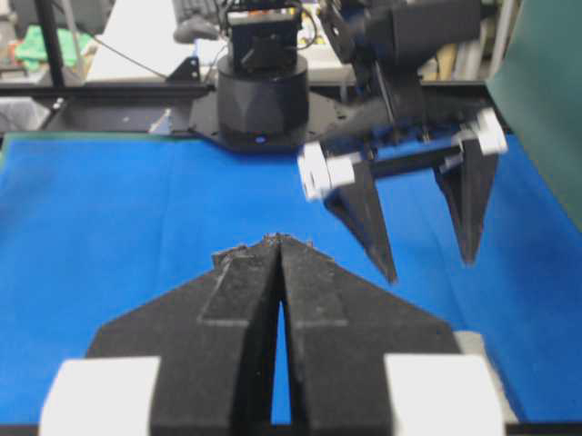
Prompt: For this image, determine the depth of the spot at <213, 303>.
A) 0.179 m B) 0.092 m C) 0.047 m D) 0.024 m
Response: B

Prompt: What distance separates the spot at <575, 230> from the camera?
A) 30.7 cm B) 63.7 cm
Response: B

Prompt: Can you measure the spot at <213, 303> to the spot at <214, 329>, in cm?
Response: 1.2 cm

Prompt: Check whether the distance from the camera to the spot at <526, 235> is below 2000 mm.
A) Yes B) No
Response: A

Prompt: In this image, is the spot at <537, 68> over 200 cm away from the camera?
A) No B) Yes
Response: A

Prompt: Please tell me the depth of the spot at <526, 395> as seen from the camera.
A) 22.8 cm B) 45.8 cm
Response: B

